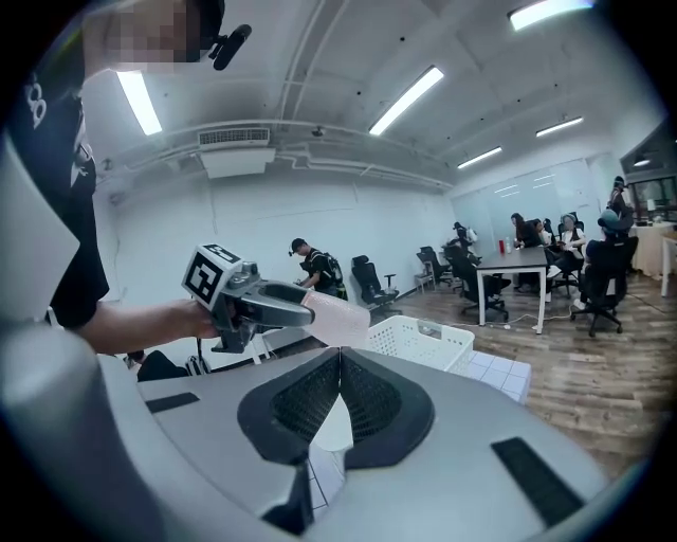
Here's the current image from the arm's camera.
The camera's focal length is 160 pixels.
- What's the depth of the basket @ (424, 341) in this frame?
- approximately 0.39 m
- How far is the spot at (337, 168) located from the basket @ (424, 341)?
- approximately 2.83 m
- How far is the cup @ (335, 321) from where the picture was taken?
- approximately 0.21 m
- dist the spot at (291, 236) to the cup @ (335, 321)?
- approximately 2.47 m
- Determine the additional camera distance of the spot at (381, 318) over the spot at (268, 213).
- approximately 0.39 m
- What's the distance between the spot at (381, 318) and the spot at (321, 236)?
- approximately 1.78 m
